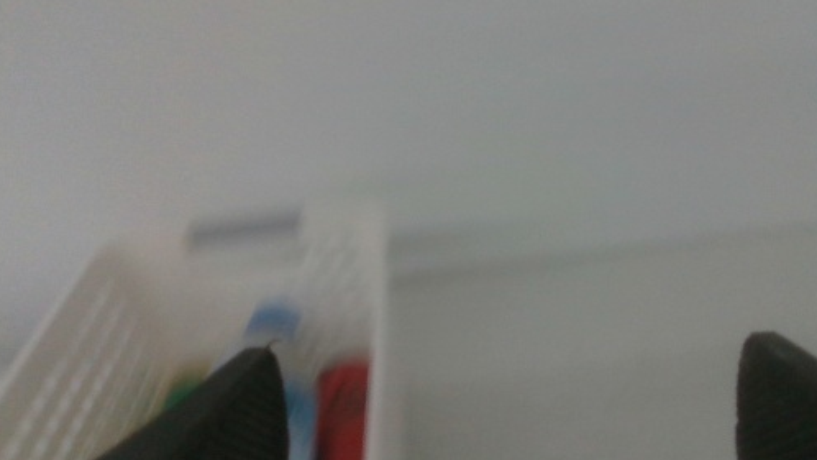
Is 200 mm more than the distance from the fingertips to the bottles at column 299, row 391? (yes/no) no
